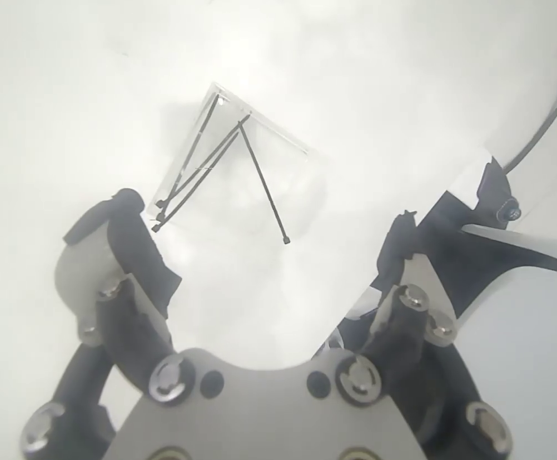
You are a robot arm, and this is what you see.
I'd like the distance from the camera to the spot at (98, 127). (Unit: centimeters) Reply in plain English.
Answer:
Measured from the camera, the spot at (98, 127) is 16.4 centimeters away.
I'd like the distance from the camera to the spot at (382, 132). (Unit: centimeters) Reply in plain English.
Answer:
Measured from the camera, the spot at (382, 132) is 20.2 centimeters away.
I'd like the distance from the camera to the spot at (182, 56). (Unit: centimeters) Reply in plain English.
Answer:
Measured from the camera, the spot at (182, 56) is 15.4 centimeters away.
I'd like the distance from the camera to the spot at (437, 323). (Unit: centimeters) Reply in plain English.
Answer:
Measured from the camera, the spot at (437, 323) is 8.6 centimeters away.
